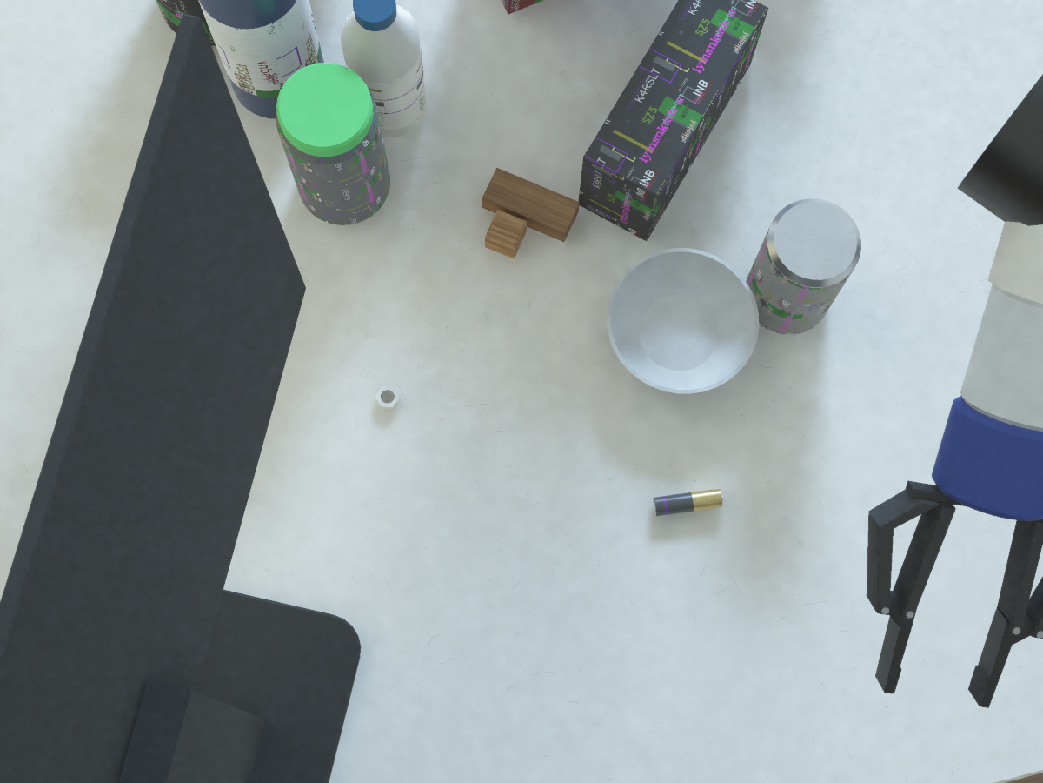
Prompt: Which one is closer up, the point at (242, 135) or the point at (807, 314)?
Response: Closer: the point at (242, 135)

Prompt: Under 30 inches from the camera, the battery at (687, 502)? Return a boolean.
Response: False

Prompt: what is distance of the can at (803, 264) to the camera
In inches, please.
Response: Approximately 43.4 inches.

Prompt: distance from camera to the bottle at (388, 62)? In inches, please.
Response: Looks like 44.9 inches.

